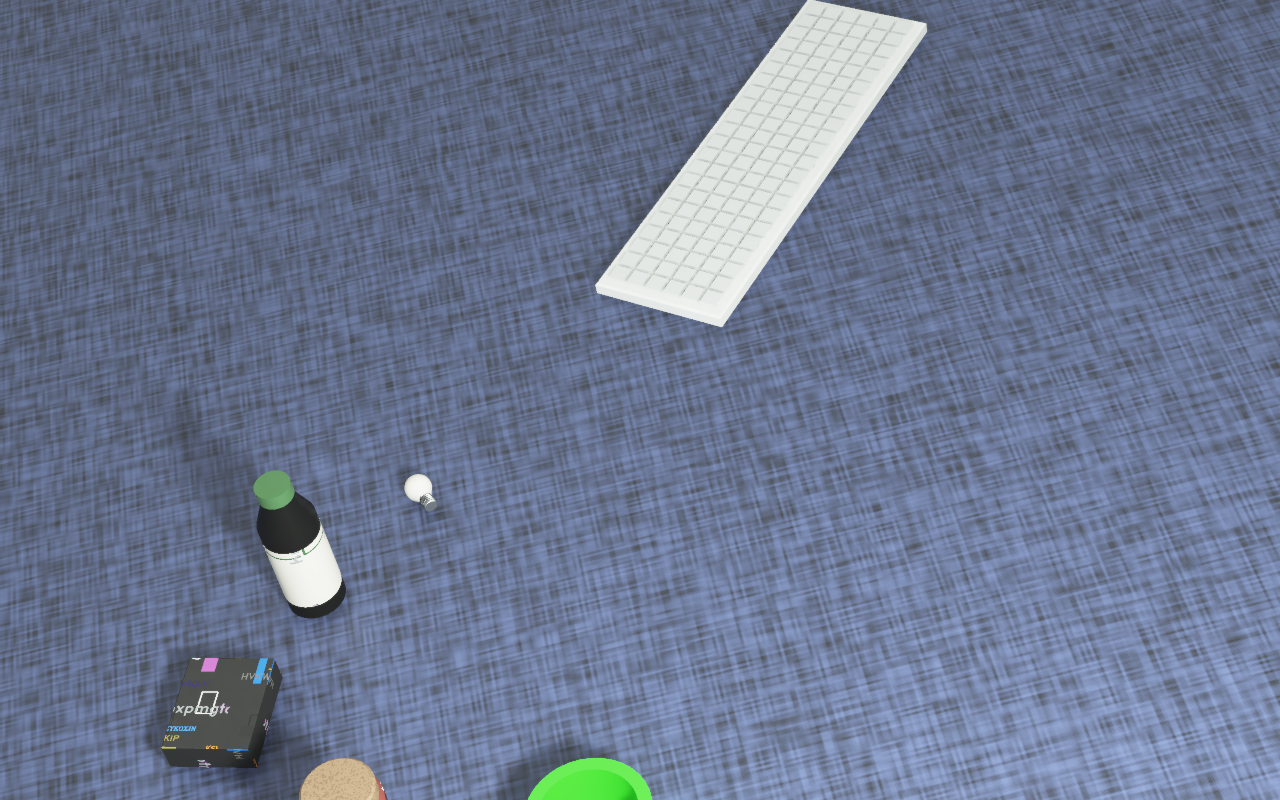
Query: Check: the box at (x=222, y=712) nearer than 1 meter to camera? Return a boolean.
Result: False
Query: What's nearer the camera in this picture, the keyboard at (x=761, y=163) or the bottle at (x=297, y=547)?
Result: The bottle, it seems.
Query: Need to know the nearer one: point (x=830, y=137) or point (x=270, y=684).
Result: Point (x=270, y=684).
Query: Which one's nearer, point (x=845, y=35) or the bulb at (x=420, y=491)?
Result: The bulb at (x=420, y=491) sits closer.
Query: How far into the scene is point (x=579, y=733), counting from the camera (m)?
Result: Point (x=579, y=733) sits about 1.95 meters away.
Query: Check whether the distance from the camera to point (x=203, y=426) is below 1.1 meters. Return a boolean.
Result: False
